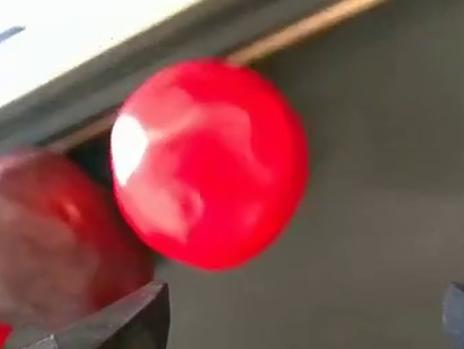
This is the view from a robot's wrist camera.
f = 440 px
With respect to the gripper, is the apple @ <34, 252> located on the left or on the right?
left
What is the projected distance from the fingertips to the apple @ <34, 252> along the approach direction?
3.5 centimetres
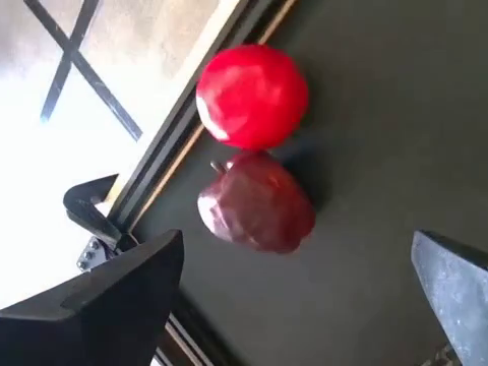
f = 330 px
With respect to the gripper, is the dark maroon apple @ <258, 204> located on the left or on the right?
left
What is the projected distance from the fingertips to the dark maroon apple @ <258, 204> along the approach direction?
9.1 centimetres
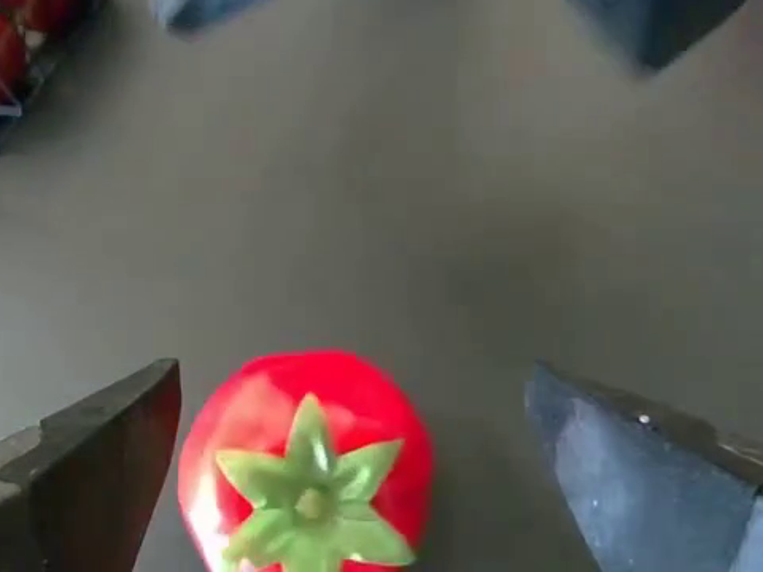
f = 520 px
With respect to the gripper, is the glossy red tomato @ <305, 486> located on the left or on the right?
left
